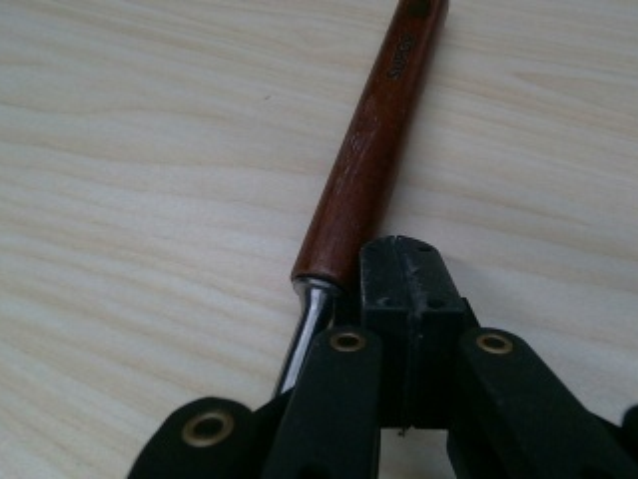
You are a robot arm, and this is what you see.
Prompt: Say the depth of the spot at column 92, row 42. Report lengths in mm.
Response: About 178 millimetres.

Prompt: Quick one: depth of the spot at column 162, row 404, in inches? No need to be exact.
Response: About 4 inches.

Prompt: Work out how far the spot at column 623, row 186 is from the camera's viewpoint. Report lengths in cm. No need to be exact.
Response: About 12 centimetres.

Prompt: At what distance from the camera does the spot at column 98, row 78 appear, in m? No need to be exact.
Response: About 0.17 metres.

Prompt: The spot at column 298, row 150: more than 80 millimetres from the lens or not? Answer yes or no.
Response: Yes.

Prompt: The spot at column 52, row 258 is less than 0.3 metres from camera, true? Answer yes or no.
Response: Yes.

